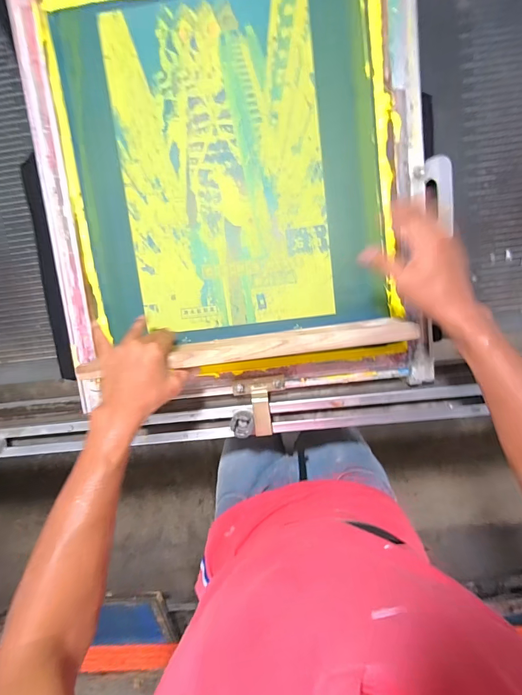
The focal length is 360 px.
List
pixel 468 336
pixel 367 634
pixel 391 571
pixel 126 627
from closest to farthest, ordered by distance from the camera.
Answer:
1. pixel 367 634
2. pixel 391 571
3. pixel 468 336
4. pixel 126 627

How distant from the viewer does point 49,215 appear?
0.55m

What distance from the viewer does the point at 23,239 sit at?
600 mm

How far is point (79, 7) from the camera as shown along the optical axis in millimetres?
519

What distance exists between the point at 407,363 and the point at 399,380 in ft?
0.10

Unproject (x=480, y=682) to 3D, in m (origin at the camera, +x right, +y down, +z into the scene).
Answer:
(0.113, 0.171, 0.185)

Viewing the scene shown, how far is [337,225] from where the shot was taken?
55.5cm

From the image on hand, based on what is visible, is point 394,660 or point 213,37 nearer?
point 394,660

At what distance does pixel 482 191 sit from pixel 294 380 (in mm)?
397

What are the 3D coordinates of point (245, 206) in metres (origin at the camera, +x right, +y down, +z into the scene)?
(-0.023, -0.218, 0.559)

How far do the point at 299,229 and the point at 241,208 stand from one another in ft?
0.32

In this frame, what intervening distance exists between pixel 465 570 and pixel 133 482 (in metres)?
1.31

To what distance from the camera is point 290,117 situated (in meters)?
0.53

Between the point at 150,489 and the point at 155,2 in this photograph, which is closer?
the point at 155,2

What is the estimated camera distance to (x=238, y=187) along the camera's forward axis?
555 millimetres

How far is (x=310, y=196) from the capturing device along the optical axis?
1.811 feet

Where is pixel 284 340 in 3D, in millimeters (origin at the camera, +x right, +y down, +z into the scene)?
(31, -9, 477)

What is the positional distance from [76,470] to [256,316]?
0.33 metres

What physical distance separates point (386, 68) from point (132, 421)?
1.916ft

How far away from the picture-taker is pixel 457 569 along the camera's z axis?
53.46 inches

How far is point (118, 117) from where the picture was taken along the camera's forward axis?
1.791 ft

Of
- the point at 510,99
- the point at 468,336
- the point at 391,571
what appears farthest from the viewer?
the point at 510,99

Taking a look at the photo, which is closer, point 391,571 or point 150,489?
point 391,571
